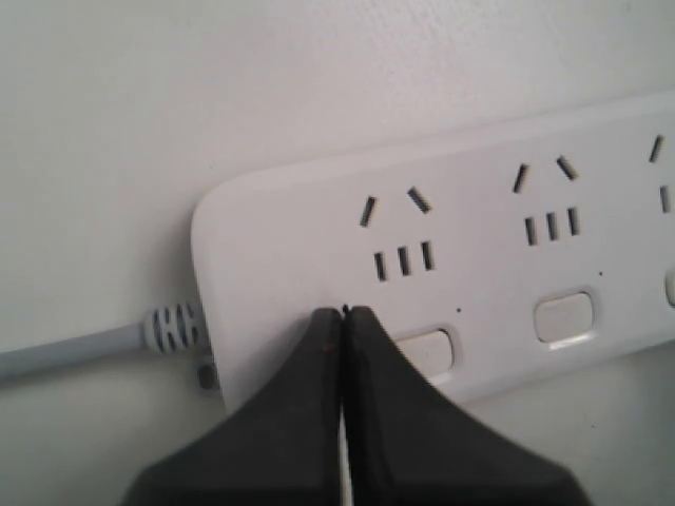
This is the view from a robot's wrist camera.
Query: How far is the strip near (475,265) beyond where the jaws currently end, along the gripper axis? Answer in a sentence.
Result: In the gripper's forward direction, the gap from the tips to the strip near (475,265) measures 2.2 cm.
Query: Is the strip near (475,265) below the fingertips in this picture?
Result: No.
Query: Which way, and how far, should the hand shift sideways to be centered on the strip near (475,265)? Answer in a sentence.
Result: The left/right gap between the gripper fingers and the strip near (475,265) measures 3.4 cm right.
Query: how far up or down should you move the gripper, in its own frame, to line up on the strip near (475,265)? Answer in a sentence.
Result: In the wrist camera image, the vertical offset of the strip near (475,265) from the gripper's pointing line is 1.6 cm up.
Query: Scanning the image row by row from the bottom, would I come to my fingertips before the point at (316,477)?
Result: No.
